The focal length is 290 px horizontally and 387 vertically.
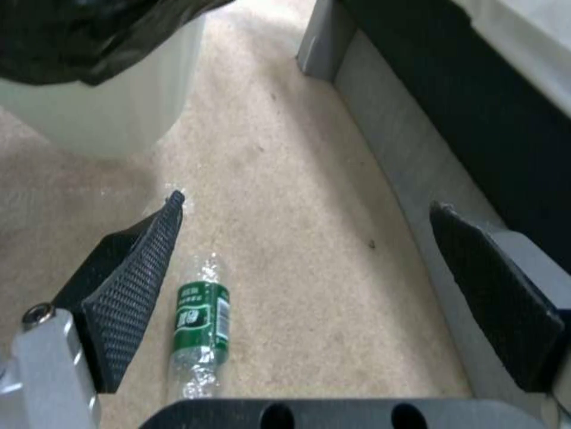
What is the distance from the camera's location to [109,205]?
35.6 centimetres

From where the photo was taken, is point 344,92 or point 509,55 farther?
point 344,92

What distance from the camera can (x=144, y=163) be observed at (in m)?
0.411

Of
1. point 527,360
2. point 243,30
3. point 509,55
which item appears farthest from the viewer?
point 243,30

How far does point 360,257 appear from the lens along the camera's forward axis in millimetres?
478

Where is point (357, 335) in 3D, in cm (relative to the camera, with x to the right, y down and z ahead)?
(9.8, 12.2, 39.1)

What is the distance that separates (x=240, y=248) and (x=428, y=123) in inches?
17.32

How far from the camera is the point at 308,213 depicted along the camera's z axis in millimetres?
487

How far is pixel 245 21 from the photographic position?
802 mm

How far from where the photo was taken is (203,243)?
378 millimetres

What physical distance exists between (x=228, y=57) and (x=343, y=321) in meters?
0.511

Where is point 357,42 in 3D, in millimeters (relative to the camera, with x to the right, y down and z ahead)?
(192, -349, 776)

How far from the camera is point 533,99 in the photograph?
377 mm

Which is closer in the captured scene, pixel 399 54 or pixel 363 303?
pixel 363 303

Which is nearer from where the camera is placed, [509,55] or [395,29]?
[509,55]

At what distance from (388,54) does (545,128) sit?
0.306 m

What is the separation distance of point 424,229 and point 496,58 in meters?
0.250

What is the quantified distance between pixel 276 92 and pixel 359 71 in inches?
9.71

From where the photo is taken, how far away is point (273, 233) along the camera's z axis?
1.421 ft

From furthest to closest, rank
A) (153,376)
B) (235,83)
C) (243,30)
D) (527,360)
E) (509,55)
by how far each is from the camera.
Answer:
(243,30), (235,83), (509,55), (153,376), (527,360)

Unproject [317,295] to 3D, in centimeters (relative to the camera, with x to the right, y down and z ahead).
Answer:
(4.4, 8.4, 40.1)

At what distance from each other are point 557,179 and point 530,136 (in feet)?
0.171

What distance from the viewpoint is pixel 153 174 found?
1.334 feet
